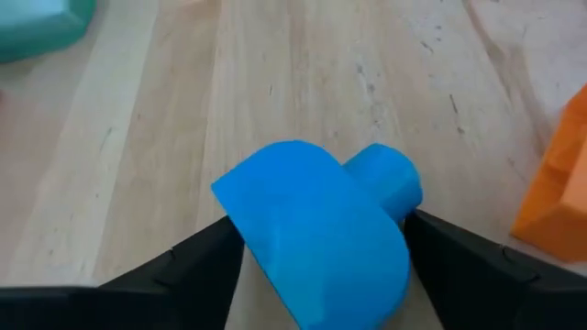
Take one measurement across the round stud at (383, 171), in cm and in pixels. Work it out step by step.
Real size ~ 2.5 cm
Edge pixels: (362, 150), (417, 205)
Size in the image = sqrt((417 - 362)**2 + (205 - 150)**2) = 78 px
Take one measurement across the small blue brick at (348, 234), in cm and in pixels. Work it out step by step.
Real size ~ 5.2 cm
Edge pixels: (288, 141), (396, 307)
Size in the image = sqrt((396 - 288)**2 + (307 - 141)**2) = 198 px
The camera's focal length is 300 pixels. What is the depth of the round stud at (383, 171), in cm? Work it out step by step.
Distance = focal length * real size / size in the image = 300 * 2.5 / 78 = 9.6 cm
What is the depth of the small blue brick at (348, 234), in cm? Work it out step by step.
Distance = focal length * real size / size in the image = 300 * 5.2 / 198 = 7.9 cm
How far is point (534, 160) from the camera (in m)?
0.111
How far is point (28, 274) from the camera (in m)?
0.134
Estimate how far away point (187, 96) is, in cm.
16.4
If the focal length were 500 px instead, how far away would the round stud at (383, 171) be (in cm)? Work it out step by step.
Distance = focal length * real size / size in the image = 500 * 2.5 / 78 = 16.0 cm
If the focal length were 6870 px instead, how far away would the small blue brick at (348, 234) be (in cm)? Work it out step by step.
Distance = focal length * real size / size in the image = 6870 * 5.2 / 198 = 180.4 cm
